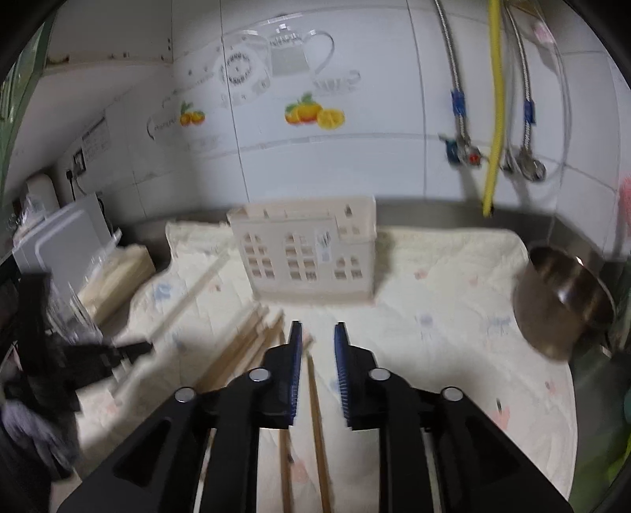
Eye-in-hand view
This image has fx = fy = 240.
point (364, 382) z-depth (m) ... 0.08
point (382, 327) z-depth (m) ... 0.30
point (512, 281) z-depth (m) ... 0.32
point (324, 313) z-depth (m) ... 0.34
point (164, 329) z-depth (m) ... 0.34
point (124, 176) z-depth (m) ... 0.46
